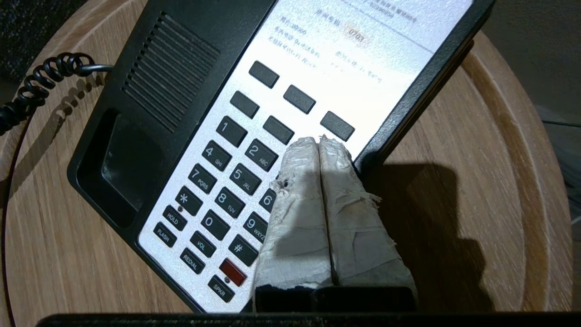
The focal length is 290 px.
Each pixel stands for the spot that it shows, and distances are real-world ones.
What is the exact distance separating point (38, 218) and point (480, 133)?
1.051ft

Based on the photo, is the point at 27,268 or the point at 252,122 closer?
the point at 252,122

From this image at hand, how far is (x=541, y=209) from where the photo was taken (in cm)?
14.2

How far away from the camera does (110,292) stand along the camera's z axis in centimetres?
21.4

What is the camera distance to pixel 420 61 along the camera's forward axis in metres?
0.126

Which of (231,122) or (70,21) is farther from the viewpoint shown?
(70,21)

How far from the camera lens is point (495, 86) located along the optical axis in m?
0.144

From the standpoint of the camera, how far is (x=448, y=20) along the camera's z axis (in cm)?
12.2

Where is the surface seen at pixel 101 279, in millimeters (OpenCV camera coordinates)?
(-142, 84, 216)

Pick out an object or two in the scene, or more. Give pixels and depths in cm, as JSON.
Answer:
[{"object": "keys", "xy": [230, 203], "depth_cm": 15.3}]

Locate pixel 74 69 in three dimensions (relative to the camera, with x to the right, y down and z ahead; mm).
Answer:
(-152, -68, 201)

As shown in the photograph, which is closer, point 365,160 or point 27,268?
point 365,160

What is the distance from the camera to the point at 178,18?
0.533ft

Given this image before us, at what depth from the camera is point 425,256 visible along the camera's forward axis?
0.526ft

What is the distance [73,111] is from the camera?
0.724ft

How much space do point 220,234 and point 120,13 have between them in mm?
168

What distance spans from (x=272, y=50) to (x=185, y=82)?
5.4 cm

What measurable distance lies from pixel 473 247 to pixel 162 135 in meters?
0.182
